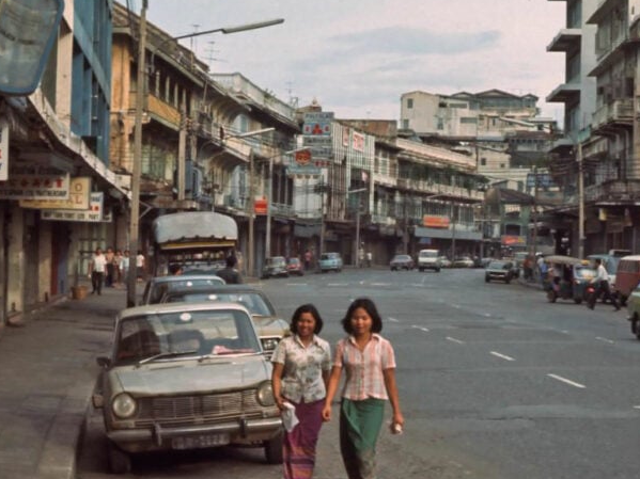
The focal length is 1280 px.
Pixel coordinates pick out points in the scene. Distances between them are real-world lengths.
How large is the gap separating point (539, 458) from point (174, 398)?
11.6ft

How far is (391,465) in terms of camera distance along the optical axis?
12.0 m

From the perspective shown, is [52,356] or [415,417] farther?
[52,356]

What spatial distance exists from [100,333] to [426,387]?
1210cm

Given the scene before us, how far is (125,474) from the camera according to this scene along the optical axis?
1181 centimetres

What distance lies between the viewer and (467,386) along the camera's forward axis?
18.8 metres

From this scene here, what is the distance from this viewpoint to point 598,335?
31.4m

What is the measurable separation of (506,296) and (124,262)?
18.9m

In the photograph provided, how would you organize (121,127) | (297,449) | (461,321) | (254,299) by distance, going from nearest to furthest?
1. (297,449)
2. (254,299)
3. (461,321)
4. (121,127)

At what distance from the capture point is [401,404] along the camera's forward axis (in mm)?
16669

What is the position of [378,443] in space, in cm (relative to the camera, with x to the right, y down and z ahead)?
(61, 213, 1332)

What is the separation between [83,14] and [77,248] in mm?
13798

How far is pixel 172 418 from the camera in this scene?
11366 mm

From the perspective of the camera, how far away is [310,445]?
382 inches

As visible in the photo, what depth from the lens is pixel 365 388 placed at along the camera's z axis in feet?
30.9

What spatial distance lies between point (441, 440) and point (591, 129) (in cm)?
6274

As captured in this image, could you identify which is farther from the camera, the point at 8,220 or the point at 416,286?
the point at 416,286

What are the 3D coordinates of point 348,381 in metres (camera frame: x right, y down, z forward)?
(0.22, 1.06, 9.54)

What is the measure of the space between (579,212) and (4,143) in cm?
5697

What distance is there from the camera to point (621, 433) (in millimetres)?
13785

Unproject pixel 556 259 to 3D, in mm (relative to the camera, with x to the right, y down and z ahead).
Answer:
(10798, 930, 58127)

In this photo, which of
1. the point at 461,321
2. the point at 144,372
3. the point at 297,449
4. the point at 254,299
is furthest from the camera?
the point at 461,321

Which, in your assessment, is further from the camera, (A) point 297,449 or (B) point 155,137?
(B) point 155,137
